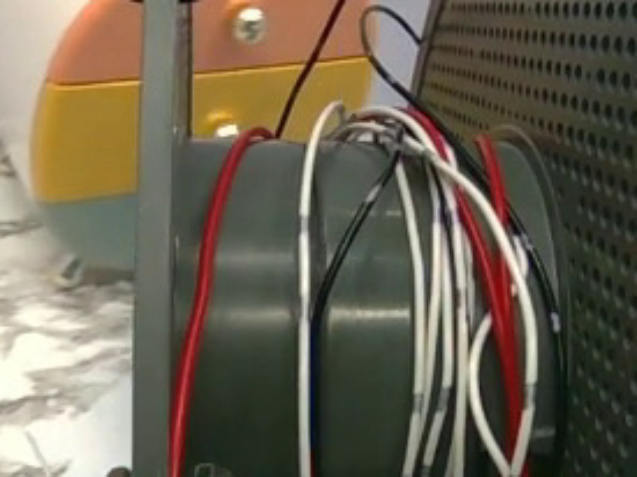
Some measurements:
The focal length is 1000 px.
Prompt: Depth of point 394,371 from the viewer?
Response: 6.2 inches

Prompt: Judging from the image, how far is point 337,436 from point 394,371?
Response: 0.5 inches

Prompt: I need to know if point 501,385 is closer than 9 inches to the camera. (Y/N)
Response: Y

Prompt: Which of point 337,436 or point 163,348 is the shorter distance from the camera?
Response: point 163,348

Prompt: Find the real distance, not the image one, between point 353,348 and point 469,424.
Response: 0.8 inches

